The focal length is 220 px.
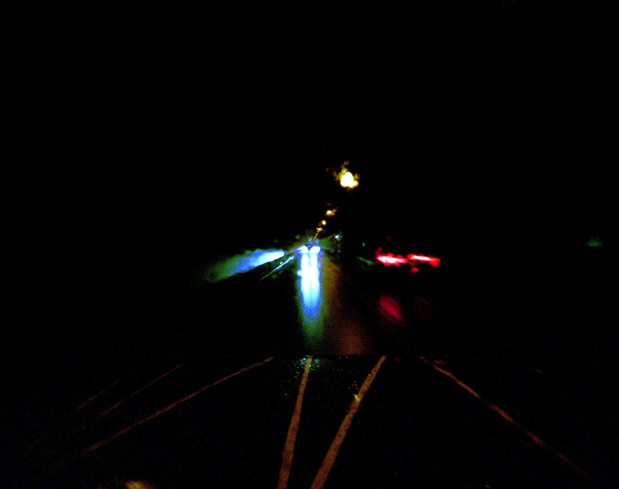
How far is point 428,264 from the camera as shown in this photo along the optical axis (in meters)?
6.10

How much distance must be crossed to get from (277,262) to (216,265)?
33.9 feet

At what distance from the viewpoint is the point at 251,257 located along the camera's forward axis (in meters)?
13.0

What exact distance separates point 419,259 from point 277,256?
17.5 m

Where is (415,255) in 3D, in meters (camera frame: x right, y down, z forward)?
(3.05, 0.25, 6.36)

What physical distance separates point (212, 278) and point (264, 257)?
8.75 m

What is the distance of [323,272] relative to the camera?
42.0 ft

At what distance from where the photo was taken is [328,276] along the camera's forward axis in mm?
11026

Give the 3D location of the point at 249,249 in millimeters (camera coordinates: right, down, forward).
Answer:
(-3640, 175, 12998)

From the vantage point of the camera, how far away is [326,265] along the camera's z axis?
17.0 meters

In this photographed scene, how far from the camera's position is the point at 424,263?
244 inches

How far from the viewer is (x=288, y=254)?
31.8 m

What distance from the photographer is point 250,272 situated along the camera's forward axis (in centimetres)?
1219

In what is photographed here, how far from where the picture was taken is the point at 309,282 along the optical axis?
31.2ft

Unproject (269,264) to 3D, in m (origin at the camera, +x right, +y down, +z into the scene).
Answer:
(-3.13, 1.36, 16.70)
